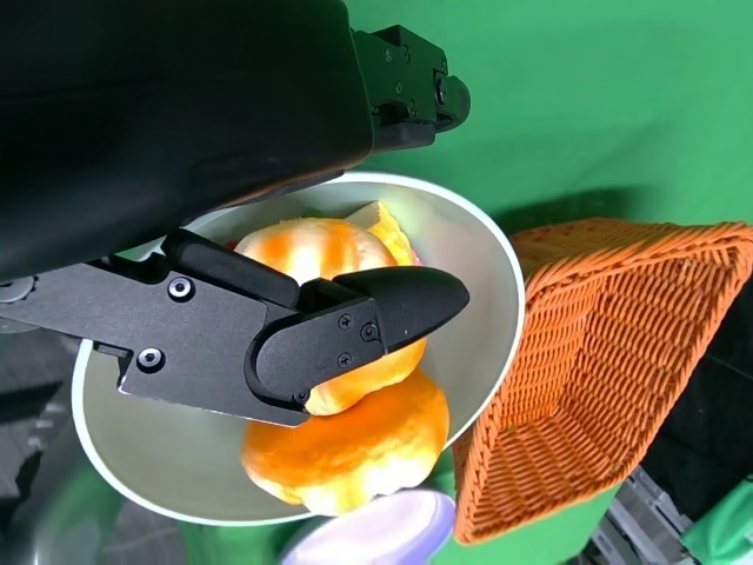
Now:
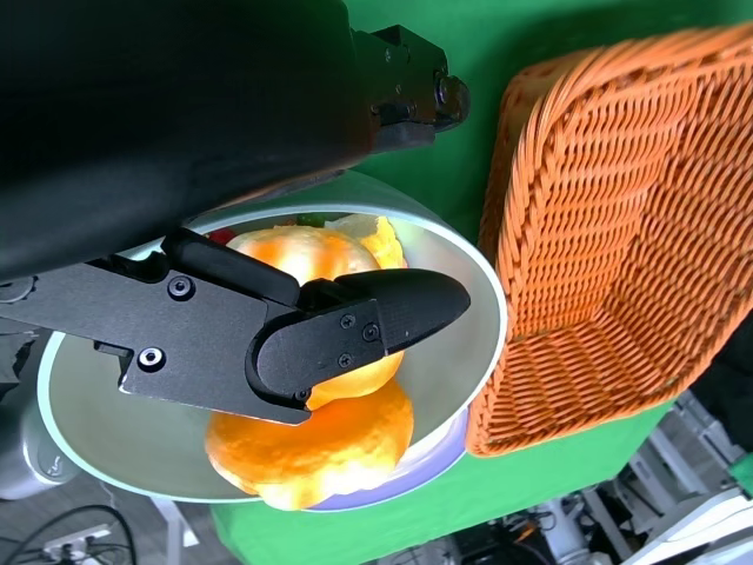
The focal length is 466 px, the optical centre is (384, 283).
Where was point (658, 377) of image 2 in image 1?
[607, 464]
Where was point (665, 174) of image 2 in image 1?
[598, 305]
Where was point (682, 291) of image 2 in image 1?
[619, 393]
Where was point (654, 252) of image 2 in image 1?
[595, 362]
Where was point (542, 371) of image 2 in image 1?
[513, 463]
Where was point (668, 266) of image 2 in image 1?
[607, 373]
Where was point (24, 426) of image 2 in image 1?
[35, 542]
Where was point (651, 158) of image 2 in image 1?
[586, 294]
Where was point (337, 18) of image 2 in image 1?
on the gripper
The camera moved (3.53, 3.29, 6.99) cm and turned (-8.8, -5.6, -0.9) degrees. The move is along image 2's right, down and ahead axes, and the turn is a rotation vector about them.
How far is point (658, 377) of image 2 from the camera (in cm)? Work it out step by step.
Match in image 1: (607, 464)
Lens distortion: small
With the camera's turn undone = (607, 464) rotated by (8.8, 5.6, 0.9) degrees = (651, 397)
Parallax in y = 397 - 377 = 20 px
Pixels from centre = 397 - 283 = 114 px
Depth = (focal length * move down - pixels from centre * move ahead) / parallax = (466 * 3.29 - 114 * 6.99) / 20 = (1533.14 - 796.86) / 20 = 736.28 / 20 = 36.8 cm
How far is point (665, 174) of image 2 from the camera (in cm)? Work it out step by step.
Match in image 1: (598, 305)
Lens distortion: small
With the camera's turn undone = (598, 305) rotated by (8.8, 5.6, 0.9) degrees = (657, 236)
Parallax in y = 236 - 174 = 62 px
Pixels from centre = 236 - 283 = -47 px
Depth = (focal length * move down - pixels from centre * move ahead) / parallax = (466 * 3.29 - (-47) * 6.99) / 62 = (1533.14 - (-328.53)) / 62 = 1861.67 / 62 = 30.0 cm
